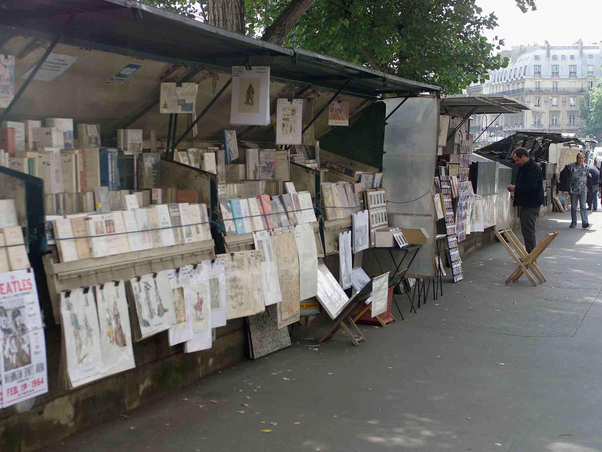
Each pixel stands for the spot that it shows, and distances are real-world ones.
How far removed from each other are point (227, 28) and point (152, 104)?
13.4ft

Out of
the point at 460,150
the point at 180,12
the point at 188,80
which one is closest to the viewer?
the point at 188,80

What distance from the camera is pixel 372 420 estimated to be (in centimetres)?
498

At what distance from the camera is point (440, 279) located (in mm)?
9805

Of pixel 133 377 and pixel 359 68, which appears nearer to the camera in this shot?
pixel 133 377

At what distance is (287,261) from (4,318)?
10.0ft

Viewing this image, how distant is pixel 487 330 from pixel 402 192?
7.49 ft

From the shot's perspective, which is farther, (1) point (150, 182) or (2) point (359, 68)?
(2) point (359, 68)

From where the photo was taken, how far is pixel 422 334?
7527 millimetres

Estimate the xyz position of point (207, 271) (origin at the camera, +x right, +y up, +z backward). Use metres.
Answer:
(-0.74, -0.35, -5.34)

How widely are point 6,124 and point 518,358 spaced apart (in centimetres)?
499

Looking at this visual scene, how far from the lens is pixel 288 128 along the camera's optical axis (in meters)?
7.24

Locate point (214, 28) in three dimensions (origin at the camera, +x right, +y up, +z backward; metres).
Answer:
(-0.60, 1.37, -4.75)

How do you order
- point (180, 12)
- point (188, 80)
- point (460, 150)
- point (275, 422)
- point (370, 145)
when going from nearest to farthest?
point (275, 422), point (188, 80), point (370, 145), point (460, 150), point (180, 12)

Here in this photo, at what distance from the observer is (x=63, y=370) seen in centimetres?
418

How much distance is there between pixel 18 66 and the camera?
4480 millimetres

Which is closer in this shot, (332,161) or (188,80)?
(188,80)

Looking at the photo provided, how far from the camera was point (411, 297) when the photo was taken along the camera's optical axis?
9484mm

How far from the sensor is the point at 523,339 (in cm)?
736

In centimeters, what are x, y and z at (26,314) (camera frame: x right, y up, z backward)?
(-154, -50, -384)

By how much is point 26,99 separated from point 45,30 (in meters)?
0.65

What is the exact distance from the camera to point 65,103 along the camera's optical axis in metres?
5.22

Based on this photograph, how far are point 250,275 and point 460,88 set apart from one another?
38.9 ft
